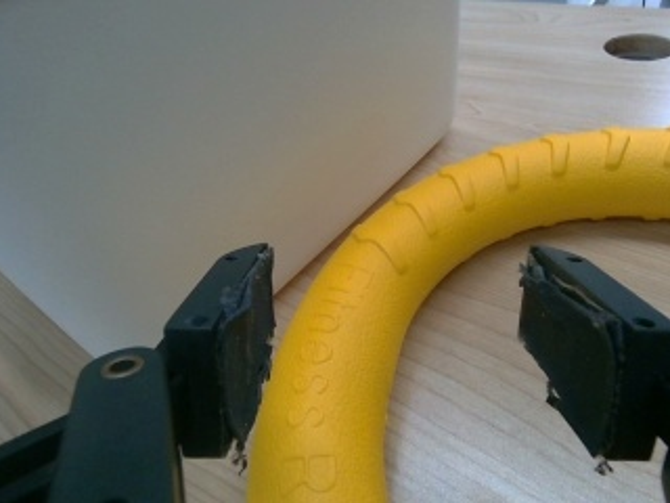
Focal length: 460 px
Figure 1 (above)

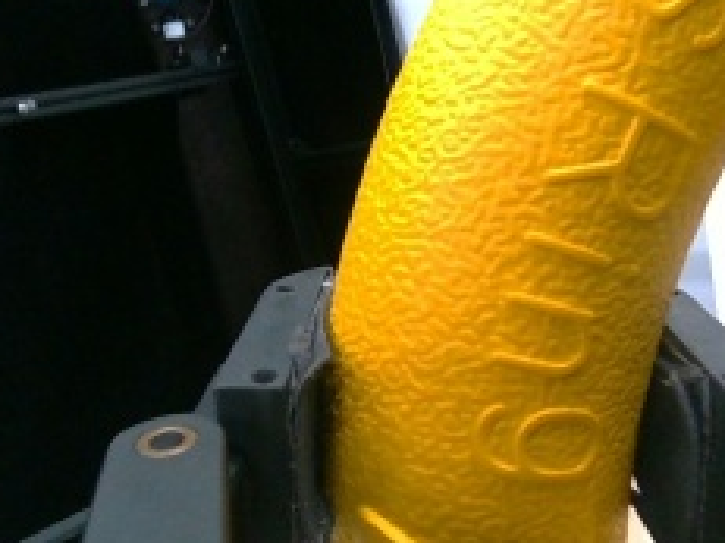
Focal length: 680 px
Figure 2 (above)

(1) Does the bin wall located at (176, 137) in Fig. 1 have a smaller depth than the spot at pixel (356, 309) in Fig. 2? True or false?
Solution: false
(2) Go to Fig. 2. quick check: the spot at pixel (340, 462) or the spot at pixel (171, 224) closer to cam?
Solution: the spot at pixel (340, 462)
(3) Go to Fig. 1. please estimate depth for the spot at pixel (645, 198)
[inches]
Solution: 7.6 inches
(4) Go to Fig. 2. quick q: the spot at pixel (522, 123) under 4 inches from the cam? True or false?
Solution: true
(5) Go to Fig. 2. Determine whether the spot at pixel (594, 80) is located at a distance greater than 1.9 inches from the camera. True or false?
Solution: true
